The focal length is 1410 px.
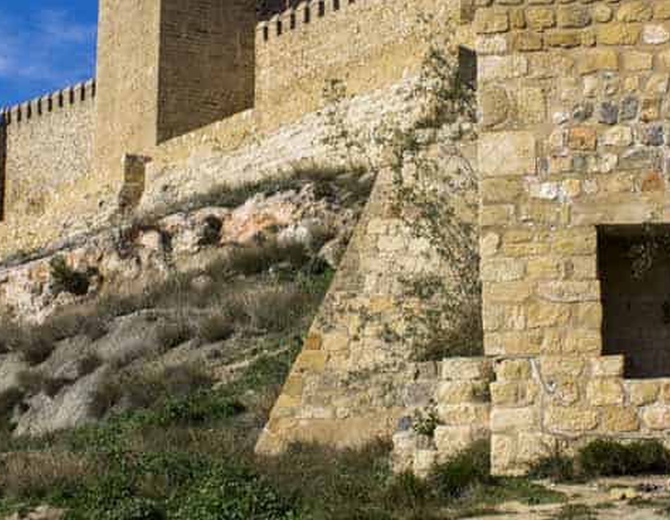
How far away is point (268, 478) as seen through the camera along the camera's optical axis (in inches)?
386

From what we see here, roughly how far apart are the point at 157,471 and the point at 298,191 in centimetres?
1289

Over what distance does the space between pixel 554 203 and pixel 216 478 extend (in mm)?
3050

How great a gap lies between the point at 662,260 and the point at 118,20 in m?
26.2

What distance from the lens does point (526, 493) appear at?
8.27m

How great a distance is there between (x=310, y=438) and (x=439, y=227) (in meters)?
2.00

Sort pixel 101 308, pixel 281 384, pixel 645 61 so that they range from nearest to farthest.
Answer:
1. pixel 645 61
2. pixel 281 384
3. pixel 101 308

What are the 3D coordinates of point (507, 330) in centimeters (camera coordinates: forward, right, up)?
(889, 107, -43)

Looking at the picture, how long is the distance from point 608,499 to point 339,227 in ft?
44.7

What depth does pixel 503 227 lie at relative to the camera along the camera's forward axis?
8940 mm

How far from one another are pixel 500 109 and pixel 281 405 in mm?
3302

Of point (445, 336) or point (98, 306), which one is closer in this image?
point (445, 336)

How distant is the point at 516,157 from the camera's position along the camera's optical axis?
8996 millimetres

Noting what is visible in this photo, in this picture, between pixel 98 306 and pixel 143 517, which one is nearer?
pixel 143 517

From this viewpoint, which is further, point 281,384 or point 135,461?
point 281,384

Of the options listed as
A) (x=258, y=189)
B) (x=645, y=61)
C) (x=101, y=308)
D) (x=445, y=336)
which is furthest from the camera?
(x=258, y=189)

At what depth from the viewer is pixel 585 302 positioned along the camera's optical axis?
8.84 m

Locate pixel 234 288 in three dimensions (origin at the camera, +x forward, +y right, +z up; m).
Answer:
(19.55, -1.39, -0.39)

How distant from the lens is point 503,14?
9143 millimetres

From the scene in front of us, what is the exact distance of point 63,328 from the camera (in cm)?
2030

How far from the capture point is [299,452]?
10.5m

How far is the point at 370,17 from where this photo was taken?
27.9m

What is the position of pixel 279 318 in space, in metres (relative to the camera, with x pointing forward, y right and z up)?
(16.81, -0.66, -0.69)
